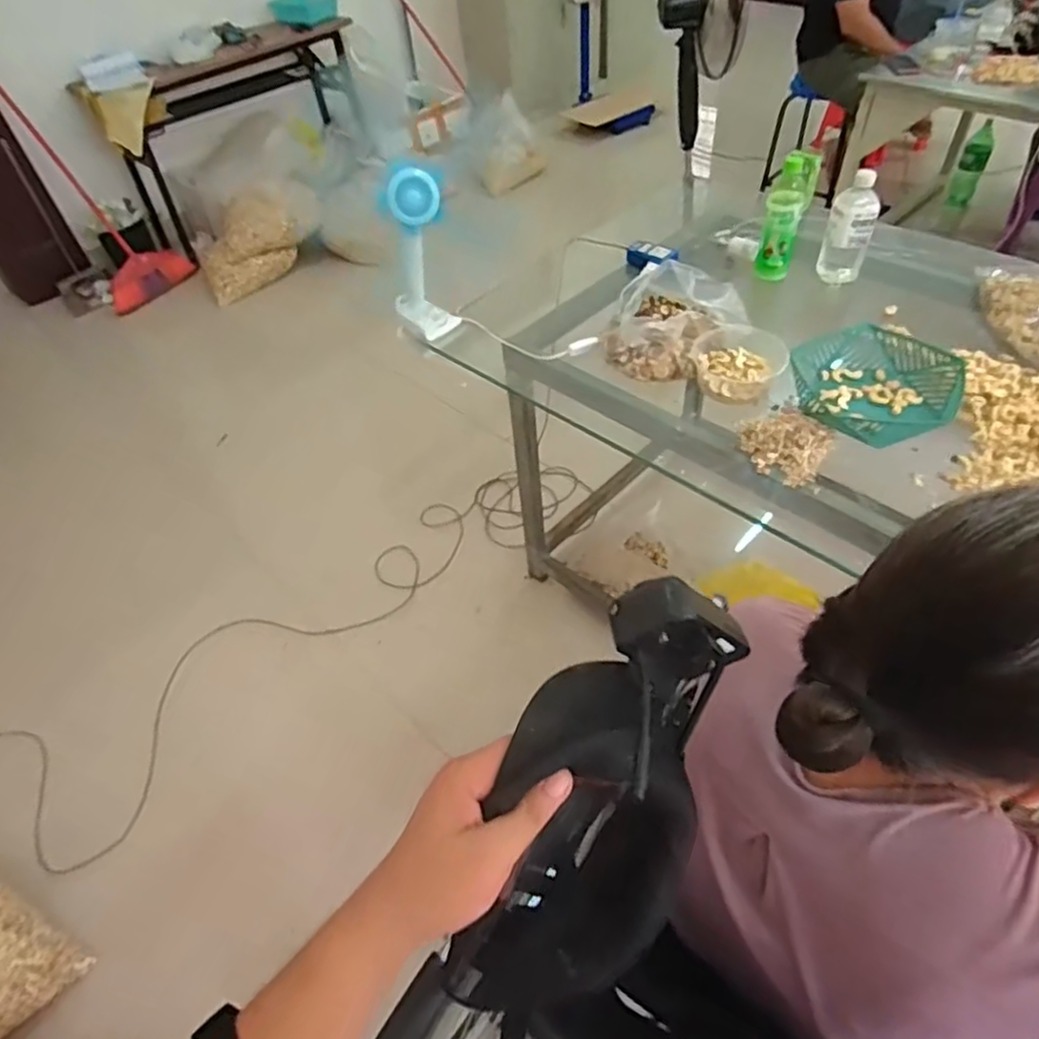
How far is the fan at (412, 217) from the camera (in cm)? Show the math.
Edge pixels: (404, 162), (433, 342)
Physical size ≈ 32.0 cm
Apparent size = sqrt((433 - 404)^2 + (342 - 162)^2) = 182 px
Focal length ≈ 660 px
Depth = focal length * physical size / apparent size = 660 * 32.0 / 182 = 116.0 cm
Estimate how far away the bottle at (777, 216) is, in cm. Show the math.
Edge pixels: (796, 151), (766, 280)
Physical size ≈ 24.6 cm
Apparent size = sqrt((796 - 766)^2 + (280 - 151)^2) = 132 px
Depth = focal length * physical size / apparent size = 660 * 24.6 / 132 = 123.0 cm
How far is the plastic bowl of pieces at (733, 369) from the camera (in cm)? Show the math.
Edge pixels: (691, 359), (788, 359)
Physical size ≈ 15.7 cm
Apparent size = 788 - 691 = 97 px
Depth = focal length * physical size / apparent size = 660 * 15.7 / 97 = 106.8 cm
